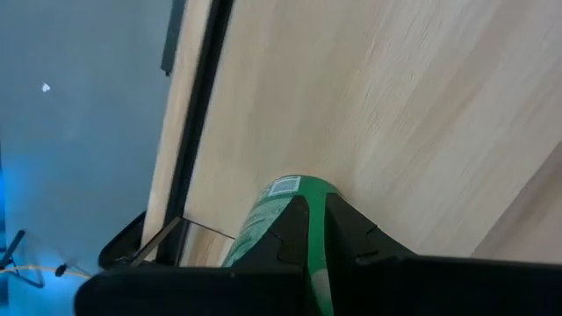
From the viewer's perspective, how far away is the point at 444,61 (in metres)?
0.145

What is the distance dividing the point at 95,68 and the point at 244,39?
1.276m

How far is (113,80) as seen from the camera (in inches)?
45.31

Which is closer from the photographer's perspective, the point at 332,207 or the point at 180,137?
the point at 332,207

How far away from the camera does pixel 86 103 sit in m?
1.213

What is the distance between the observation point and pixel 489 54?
14.1cm

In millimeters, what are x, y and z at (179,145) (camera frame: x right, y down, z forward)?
(-78, -11, 214)

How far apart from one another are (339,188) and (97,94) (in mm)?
1329

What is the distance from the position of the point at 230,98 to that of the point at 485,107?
0.462ft

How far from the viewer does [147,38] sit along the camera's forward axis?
1.060 meters

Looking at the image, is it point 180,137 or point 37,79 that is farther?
point 37,79

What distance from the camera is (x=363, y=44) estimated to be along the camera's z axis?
149 millimetres

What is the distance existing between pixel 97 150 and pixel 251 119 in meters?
1.384

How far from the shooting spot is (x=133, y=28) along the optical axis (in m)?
1.057

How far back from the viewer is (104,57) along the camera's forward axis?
44.28 inches

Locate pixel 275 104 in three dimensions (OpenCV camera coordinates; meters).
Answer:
(-0.004, -0.033, 0.168)

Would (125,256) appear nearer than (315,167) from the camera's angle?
No

